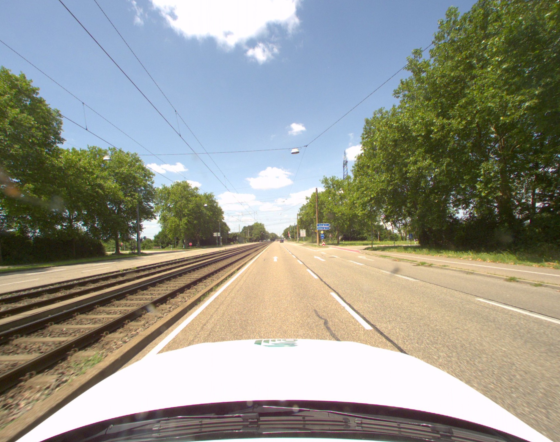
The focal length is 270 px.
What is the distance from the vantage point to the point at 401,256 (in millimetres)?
19915

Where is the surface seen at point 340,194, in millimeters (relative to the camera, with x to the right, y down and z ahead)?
(12383, -5300, 56057)

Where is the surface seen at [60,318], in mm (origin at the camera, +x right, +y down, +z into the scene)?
(-4522, 1989, 5246)

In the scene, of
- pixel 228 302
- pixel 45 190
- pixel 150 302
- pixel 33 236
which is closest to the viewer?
pixel 228 302

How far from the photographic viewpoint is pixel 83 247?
130ft

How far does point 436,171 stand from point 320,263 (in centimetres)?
1002

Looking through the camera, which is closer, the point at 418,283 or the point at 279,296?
the point at 279,296

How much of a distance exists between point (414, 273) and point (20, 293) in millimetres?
14694

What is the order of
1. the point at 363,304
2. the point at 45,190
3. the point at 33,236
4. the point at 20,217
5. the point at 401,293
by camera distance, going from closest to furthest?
the point at 363,304 < the point at 401,293 < the point at 45,190 < the point at 20,217 < the point at 33,236

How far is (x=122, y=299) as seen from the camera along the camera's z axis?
7.24 meters

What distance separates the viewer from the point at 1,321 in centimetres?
483

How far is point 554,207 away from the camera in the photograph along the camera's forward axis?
17713 millimetres

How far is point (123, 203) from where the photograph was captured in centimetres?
4341

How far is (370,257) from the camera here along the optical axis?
21.2m

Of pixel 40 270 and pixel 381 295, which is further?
pixel 40 270

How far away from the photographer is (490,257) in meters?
14.8

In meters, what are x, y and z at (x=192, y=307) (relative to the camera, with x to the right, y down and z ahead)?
(-1.98, 1.91, 5.81)

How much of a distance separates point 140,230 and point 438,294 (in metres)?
49.1

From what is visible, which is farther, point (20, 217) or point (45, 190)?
point (20, 217)

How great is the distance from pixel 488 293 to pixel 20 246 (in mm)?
40423

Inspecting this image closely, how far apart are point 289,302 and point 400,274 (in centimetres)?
674

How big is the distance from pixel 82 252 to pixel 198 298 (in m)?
42.5

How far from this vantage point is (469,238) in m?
23.9
